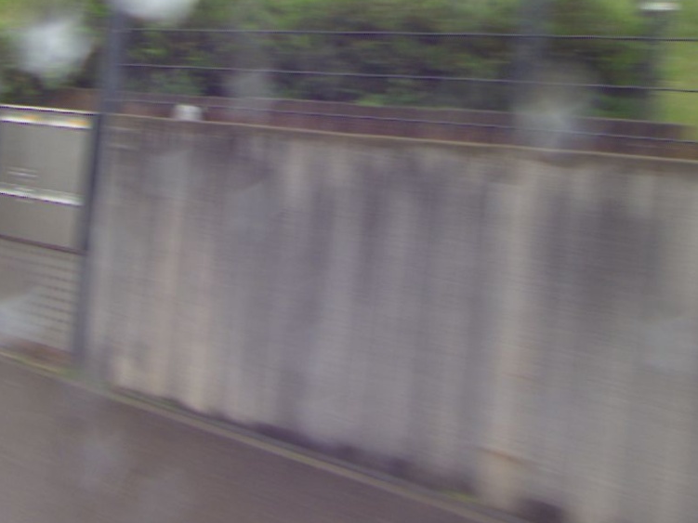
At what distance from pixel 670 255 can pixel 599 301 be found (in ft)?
1.11

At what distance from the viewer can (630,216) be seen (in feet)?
12.7

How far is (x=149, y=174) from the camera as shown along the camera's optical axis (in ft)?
16.7

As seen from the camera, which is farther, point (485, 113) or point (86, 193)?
point (485, 113)

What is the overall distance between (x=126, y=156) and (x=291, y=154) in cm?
112

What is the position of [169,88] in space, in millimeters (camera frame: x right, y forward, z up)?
(-1397, 6966, 1294)

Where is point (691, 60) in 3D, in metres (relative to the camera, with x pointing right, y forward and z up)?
(2.65, 7.22, 1.51)

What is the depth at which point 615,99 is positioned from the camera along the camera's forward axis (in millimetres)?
5508

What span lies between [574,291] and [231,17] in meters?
3.77

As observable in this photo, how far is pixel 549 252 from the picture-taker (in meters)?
4.04

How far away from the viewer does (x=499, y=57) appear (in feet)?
18.7

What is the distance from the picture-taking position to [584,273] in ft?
13.0

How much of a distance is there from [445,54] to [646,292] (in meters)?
2.36

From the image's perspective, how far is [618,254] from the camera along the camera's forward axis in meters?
3.91

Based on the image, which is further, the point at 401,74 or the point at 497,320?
the point at 401,74

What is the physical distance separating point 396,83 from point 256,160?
60.7 inches

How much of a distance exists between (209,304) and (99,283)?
79 centimetres

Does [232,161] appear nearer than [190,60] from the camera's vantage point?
Yes

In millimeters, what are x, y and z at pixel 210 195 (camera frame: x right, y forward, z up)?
(-750, 4901, 345)

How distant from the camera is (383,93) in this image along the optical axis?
5.95 metres

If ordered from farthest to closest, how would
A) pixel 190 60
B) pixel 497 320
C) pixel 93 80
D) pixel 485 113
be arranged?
pixel 93 80 > pixel 190 60 > pixel 485 113 > pixel 497 320

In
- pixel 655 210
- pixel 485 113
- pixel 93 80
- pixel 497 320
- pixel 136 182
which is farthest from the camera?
pixel 93 80

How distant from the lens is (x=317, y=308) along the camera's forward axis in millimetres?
4574
